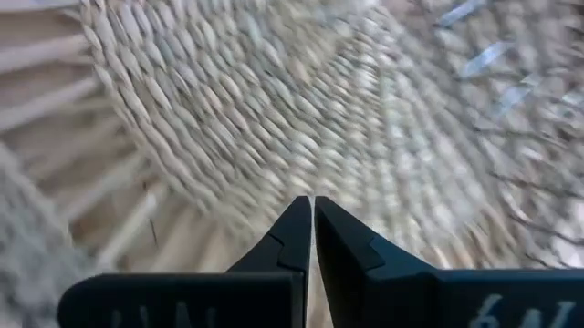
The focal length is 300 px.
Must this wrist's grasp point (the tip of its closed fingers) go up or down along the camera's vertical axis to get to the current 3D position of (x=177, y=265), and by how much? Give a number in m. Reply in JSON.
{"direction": "down", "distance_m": 0.021}

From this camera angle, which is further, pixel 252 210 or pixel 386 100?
pixel 386 100

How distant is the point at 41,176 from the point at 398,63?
0.16 m

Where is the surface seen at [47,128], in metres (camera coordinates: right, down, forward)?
(-0.082, -0.012, 0.100)

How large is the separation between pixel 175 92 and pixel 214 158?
30mm

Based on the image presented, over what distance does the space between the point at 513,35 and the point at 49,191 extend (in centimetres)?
24.7

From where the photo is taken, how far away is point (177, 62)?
11.7 cm

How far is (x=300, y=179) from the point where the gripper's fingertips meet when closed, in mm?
29

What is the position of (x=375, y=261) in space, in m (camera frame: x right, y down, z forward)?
(0.018, 0.021, 0.063)

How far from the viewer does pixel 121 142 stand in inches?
4.37

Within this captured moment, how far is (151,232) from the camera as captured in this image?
0.11m

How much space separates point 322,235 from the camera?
0.301 ft

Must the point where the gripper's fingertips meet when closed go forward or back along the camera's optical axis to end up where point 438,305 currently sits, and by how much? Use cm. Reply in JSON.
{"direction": "back", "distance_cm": 7.3}

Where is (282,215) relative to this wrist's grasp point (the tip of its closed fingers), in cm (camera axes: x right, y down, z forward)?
(-1.3, -0.3, -2.0)

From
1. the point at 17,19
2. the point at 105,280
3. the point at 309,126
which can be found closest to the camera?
the point at 105,280

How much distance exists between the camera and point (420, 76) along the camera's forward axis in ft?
0.53

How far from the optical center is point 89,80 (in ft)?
0.35

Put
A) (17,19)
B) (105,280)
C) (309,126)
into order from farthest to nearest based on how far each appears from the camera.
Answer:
(309,126), (17,19), (105,280)

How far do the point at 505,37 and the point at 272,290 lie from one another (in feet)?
0.70

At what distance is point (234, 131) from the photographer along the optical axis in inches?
4.89

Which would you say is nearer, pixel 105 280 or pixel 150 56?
pixel 105 280

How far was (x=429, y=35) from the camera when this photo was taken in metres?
0.16

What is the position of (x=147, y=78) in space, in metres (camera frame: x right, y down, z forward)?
(-0.054, -0.032, 0.113)

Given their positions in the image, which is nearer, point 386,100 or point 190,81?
point 190,81

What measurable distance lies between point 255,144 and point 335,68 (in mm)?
54

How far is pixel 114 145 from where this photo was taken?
110 mm
